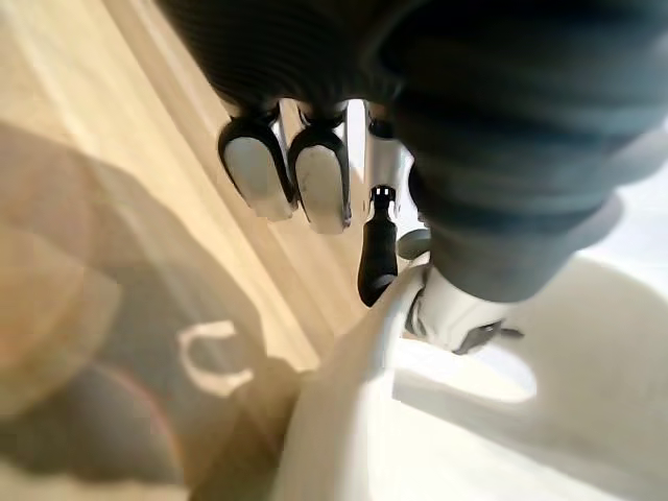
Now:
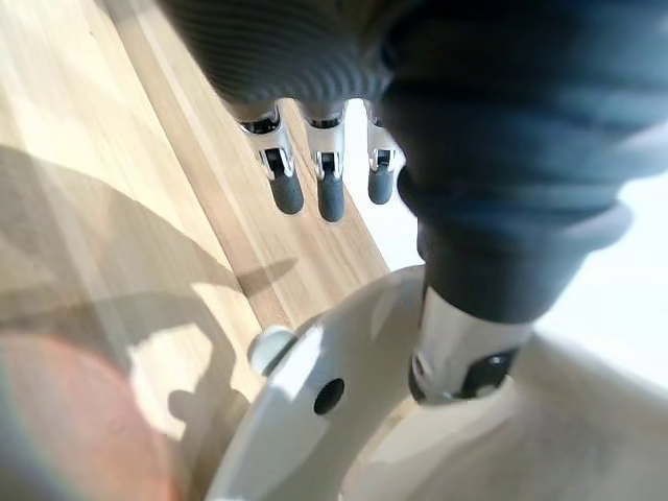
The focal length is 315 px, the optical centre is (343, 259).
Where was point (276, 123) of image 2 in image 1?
on the gripper
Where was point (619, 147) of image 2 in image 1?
on the gripper
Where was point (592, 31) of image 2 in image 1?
on the gripper
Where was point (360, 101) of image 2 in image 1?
hidden
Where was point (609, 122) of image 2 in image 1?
on the gripper
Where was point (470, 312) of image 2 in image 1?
on the gripper
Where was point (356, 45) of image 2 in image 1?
on the gripper
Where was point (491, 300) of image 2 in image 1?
on the gripper
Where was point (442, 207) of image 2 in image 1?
on the gripper
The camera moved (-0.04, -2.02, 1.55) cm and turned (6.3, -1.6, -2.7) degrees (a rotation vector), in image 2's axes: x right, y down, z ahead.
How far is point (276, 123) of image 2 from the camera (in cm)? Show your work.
In image 1: it moves with the camera, so can't triangulate
Depth ≈ 11.2 cm
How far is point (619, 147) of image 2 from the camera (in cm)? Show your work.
In image 1: it moves with the camera, so can't triangulate
Depth ≈ 5.0 cm
